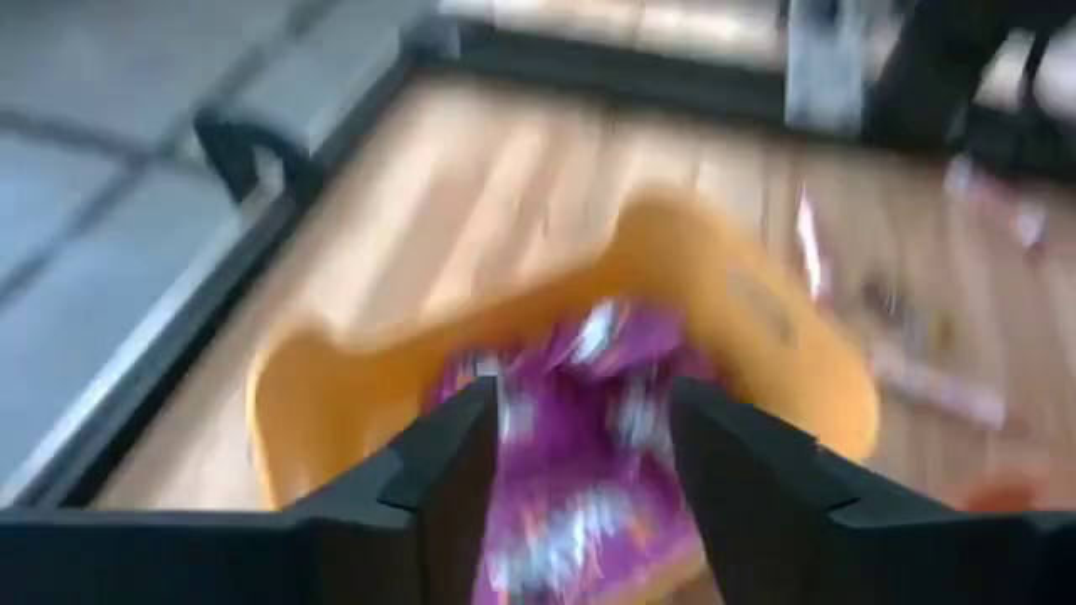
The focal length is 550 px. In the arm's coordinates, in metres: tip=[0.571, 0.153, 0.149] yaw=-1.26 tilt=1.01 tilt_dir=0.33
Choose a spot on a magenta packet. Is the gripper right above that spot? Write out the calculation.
Magenta packet: pixel (579, 471)
Where the gripper would land: (578, 574)
Error right in the picture ≈ 0.000 m
Error up in the picture ≈ 0.027 m
Picture right, in the arm's axes = (cos(yaw), sin(yaw)) = (cos(-1.26), sin(-1.26)) = (0.306, -0.952)
Picture up, in the arm's axes = (-sin(yaw), cos(yaw)) = (0.952, 0.306)
Move = error right × picture right + error up × picture up = 0.000 × (0.306, -0.952) + 0.027 × (0.952, 0.306) = (0.026, 0.008) m
Target = tip + move = (0.571, 0.153) + (0.026, 0.008) = (0.597, 0.161) m
Length of the move = √(0.026² + 0.008²) = 0.027 m
Lined up (within 0.02 m)? 0.027 ≥ 0.02, so no
